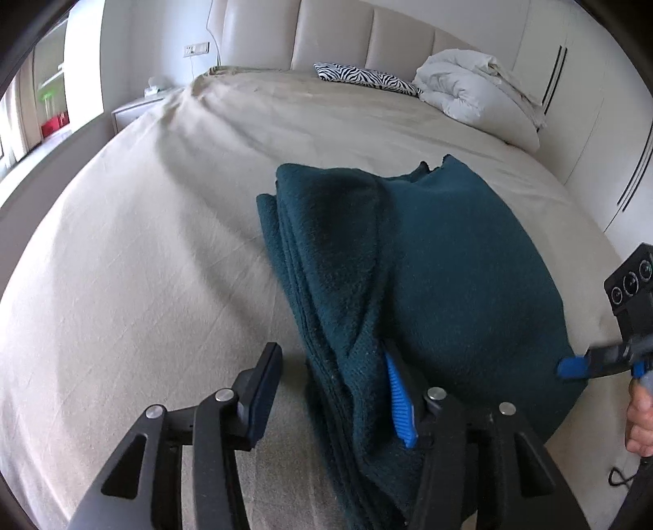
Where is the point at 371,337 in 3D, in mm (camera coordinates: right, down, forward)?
(20, 25, 106)

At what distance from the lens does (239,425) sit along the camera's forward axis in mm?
64

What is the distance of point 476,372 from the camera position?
9.9cm

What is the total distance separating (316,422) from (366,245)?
95mm

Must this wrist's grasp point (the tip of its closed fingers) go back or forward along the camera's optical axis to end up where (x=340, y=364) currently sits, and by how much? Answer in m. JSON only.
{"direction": "back", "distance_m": 0.026}

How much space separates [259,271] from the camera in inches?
5.82

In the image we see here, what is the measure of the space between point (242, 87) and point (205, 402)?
2.765ft

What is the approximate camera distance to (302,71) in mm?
1077

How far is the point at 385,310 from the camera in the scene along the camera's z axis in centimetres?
11.8

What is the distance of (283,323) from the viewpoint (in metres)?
0.129

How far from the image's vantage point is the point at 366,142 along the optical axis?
0.339 meters

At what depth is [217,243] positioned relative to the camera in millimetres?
156

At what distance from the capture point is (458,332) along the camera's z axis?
0.357 ft

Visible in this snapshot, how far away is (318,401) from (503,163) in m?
0.767

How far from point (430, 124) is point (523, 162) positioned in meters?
0.420

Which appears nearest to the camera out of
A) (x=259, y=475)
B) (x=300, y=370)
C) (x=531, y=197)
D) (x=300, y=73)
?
(x=259, y=475)

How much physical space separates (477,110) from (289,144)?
98.1cm

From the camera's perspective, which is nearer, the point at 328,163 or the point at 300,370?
the point at 300,370

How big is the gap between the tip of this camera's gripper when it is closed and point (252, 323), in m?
0.040

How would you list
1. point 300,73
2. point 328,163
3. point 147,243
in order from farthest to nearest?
1. point 300,73
2. point 328,163
3. point 147,243

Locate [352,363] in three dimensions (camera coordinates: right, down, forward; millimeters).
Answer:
(11, 35, 102)

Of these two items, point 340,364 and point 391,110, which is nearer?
point 340,364

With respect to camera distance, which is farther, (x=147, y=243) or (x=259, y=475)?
(x=147, y=243)

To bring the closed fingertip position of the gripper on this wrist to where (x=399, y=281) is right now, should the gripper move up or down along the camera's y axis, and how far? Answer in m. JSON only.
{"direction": "up", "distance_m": 0.035}

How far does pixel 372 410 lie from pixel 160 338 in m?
0.109

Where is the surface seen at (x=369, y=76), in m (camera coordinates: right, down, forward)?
(0.232, -1.070, 0.960)

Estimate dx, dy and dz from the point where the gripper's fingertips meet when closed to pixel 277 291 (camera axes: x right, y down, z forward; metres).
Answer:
(-0.027, -0.029, 0.011)
